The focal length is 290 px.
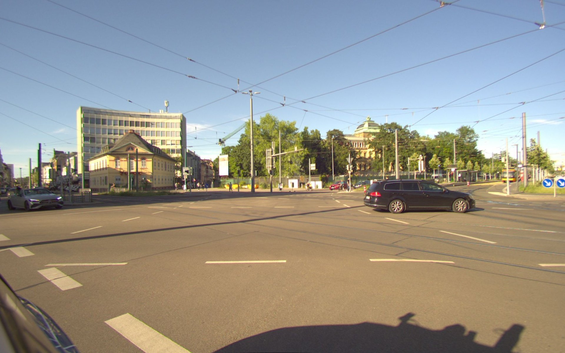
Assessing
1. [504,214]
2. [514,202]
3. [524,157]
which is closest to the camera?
[504,214]

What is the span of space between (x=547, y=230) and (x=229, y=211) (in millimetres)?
12734

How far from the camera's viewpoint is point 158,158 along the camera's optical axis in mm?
78588

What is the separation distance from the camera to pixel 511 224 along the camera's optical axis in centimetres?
895

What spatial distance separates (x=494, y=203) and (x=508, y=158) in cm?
1028

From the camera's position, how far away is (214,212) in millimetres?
15703

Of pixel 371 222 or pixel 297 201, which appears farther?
pixel 297 201

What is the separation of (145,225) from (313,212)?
7.57m

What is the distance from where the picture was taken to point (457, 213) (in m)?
12.3

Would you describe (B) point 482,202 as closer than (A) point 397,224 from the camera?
No

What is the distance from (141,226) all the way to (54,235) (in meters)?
2.52

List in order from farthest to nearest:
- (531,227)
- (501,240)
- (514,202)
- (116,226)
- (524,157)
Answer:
(524,157), (514,202), (116,226), (531,227), (501,240)

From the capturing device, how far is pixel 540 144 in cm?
4507

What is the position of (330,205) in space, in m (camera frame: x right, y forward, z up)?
(3.07, 17.36, -1.73)

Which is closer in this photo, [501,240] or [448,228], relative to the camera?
[501,240]

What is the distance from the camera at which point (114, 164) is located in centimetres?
7024

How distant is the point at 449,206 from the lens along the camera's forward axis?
1251 centimetres

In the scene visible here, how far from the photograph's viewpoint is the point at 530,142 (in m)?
38.2

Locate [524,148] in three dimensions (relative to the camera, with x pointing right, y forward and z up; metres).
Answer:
(32.16, 38.31, 3.38)

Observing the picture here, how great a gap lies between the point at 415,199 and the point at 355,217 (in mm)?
2912

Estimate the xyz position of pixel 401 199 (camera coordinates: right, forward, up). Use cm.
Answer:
(528, 1255, -101)

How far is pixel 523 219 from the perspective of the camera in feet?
33.4

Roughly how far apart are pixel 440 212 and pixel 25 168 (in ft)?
250
